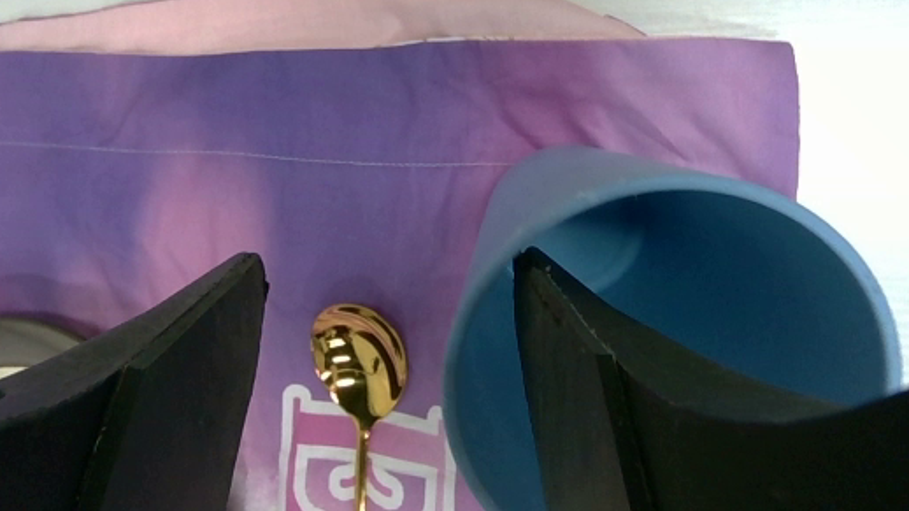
What forward advance puts the fingertips level with the purple cloth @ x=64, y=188? I need it in inches.
Answer: The axial distance from the jaws to the purple cloth is 4.6 inches.
Must the end effector translate rightward to align with the purple cloth? Answer yes or no.
Answer: no
